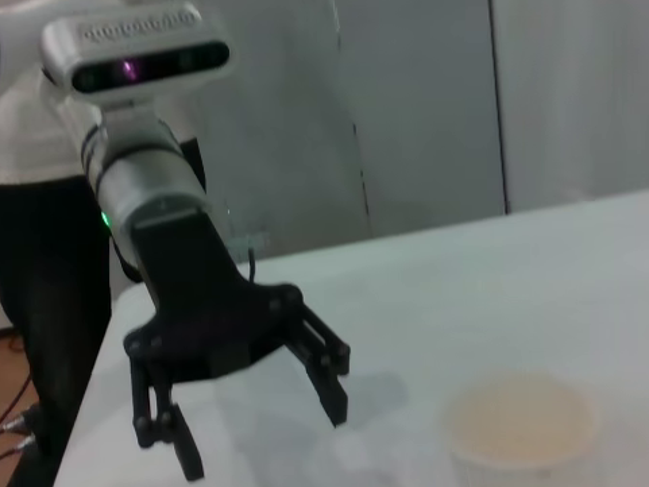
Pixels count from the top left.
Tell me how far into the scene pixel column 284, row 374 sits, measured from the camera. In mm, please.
It's 607 millimeters away.
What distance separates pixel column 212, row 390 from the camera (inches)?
Estimated at 23.6 inches.
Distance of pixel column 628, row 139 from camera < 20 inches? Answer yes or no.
no
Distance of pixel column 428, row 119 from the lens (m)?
Pixel column 428, row 119 sits about 1.699 meters away.
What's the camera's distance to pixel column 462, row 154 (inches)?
That's 68.9 inches.
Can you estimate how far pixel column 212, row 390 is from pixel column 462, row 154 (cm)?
Roughly 124.7 centimeters in a straight line.
